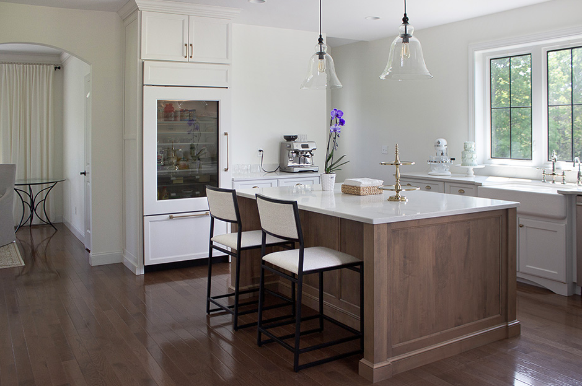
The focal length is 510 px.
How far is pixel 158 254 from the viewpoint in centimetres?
489

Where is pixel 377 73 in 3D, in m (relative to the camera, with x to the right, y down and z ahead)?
(1.08, -1.49, 6.39)

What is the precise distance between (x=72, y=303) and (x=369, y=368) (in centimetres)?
244

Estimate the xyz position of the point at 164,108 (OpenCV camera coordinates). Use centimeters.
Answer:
(-119, -80, 484)

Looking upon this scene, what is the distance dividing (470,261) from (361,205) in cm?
71

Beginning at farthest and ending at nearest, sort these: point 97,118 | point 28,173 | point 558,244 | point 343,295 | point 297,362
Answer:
point 28,173, point 97,118, point 558,244, point 343,295, point 297,362

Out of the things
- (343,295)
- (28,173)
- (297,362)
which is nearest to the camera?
(297,362)

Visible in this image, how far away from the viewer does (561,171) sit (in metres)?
4.58

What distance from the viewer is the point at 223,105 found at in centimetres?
507

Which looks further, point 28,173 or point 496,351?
point 28,173

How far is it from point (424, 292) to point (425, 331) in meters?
0.22

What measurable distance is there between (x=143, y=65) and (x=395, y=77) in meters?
2.70

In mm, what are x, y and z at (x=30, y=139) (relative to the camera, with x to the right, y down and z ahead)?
(-3769, -781, 7470)

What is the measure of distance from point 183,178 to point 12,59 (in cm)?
413

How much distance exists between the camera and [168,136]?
4.90 metres

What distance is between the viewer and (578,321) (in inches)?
134

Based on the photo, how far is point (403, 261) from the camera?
2727 mm

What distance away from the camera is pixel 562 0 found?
4.46m

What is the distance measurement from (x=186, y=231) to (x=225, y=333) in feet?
6.19

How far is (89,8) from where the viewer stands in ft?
15.9

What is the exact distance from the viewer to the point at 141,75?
4692 mm

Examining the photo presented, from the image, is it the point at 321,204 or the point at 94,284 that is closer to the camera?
the point at 321,204

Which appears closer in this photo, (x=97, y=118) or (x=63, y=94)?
(x=97, y=118)
